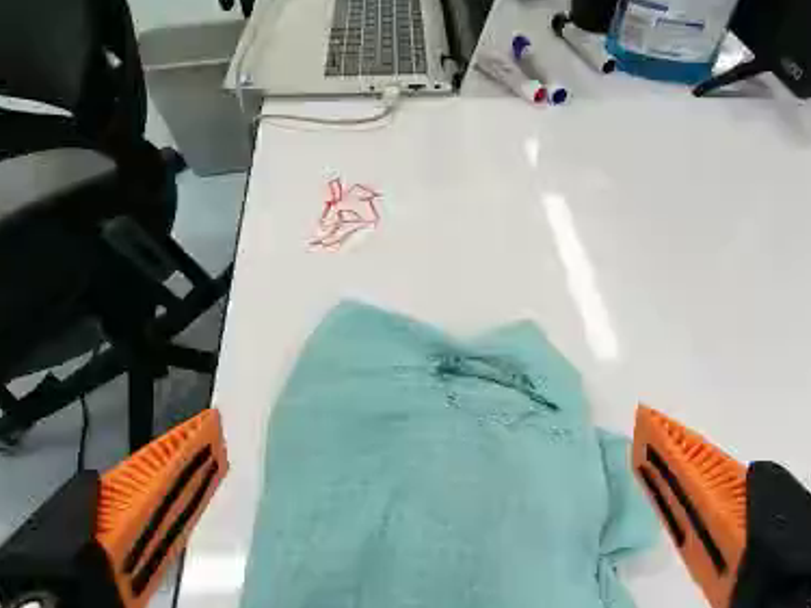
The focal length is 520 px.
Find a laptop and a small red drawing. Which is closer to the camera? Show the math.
Laptop: at (357, 29), depth ≈ 56.6 cm
Small red drawing: at (353, 206), depth ≈ 39.6 cm
Compare the depths: 39.6 < 56.6
Closer: small red drawing
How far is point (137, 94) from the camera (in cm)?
64.4
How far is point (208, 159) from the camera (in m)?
1.628
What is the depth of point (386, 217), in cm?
38.8
